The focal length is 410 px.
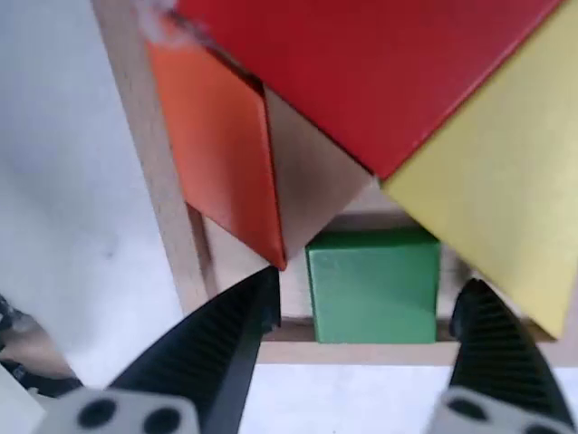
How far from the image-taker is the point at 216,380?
0.276 ft

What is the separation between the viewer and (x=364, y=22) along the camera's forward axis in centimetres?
9.1

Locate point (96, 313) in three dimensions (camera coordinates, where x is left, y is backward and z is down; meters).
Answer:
(0.069, -0.148, 0.035)

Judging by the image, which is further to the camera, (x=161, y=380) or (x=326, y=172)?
(x=326, y=172)

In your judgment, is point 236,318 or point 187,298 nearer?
point 236,318

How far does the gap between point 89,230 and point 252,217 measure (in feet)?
0.179

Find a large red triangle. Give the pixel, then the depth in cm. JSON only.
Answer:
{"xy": [380, 72], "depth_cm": 9.6}

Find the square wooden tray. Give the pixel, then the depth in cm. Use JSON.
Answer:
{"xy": [154, 180], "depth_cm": 11.9}

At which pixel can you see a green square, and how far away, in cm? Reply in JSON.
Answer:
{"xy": [372, 284], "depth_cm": 12.7}

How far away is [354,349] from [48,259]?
108 mm

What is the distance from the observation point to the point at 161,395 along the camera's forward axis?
0.079m

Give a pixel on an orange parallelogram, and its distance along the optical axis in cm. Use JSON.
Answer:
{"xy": [221, 153], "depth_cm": 11.0}

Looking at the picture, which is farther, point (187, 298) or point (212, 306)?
point (187, 298)

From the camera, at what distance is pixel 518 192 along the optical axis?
108 mm

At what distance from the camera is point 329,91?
0.098 m

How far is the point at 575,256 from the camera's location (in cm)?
11.6

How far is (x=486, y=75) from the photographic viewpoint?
0.313 ft

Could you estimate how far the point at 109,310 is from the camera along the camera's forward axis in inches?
5.78

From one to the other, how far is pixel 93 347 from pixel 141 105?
0.098 metres

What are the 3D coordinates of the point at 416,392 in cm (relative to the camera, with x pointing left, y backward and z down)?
(-4.9, -16.1, 6.8)

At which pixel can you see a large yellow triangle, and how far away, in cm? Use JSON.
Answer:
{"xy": [488, 199], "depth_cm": 11.0}
